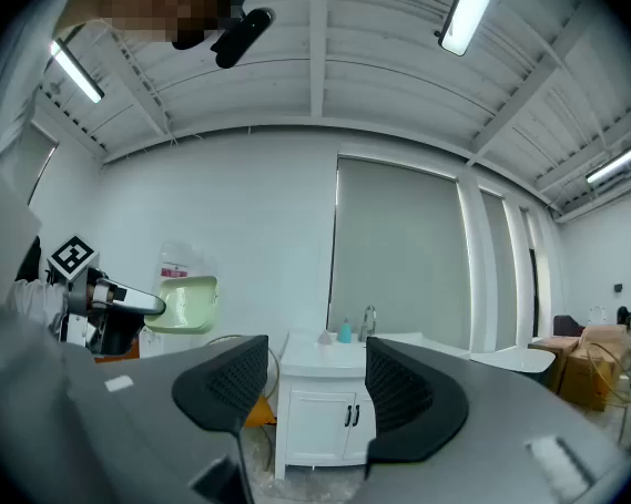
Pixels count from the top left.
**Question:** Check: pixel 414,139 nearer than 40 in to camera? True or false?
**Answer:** False

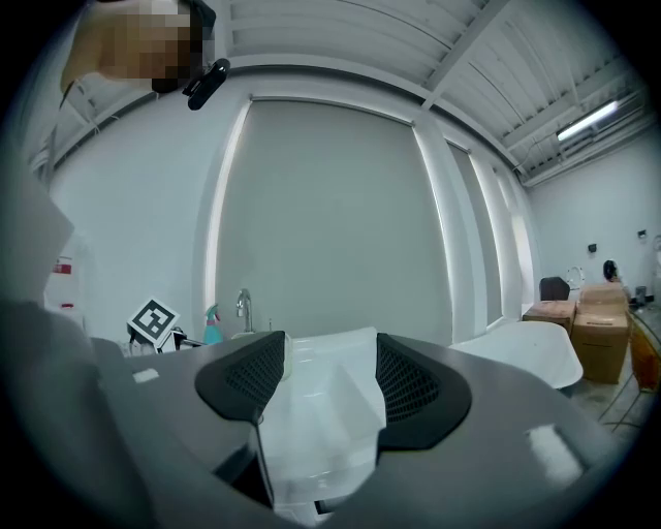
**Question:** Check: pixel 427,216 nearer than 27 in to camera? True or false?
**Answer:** False

